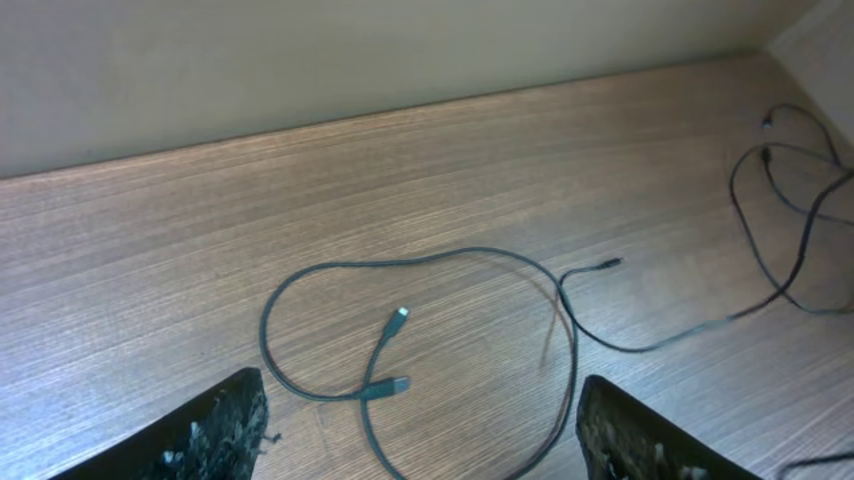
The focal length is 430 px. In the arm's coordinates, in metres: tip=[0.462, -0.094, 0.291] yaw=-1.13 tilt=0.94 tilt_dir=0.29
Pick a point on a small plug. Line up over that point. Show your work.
Small plug: pixel (387, 387)
Spot straight below the gripper: (348, 440)
Gap right in the picture ≈ 0.029 m
Gap up in the picture ≈ 0.043 m
Picture right, in the arm's axes = (cos(yaw), sin(yaw)) = (cos(-1.13), sin(-1.13)) = (0.427, -0.904)
Picture up, in the arm's axes = (-sin(yaw), cos(yaw)) = (0.904, 0.427)
Move = gap right × picture right + gap up × picture up = 0.029 × (0.427, -0.904) + 0.043 × (0.904, 0.427) = (0.051, -0.008) m
Goal = tip + move = (0.462, -0.094) + (0.051, -0.008) = (0.513, -0.102) m
Distance to move = √(0.051² + (-0.008)²) = 0.052 m
Already lined up (within 0.02 m)? 0.052 ≥ 0.02, so no
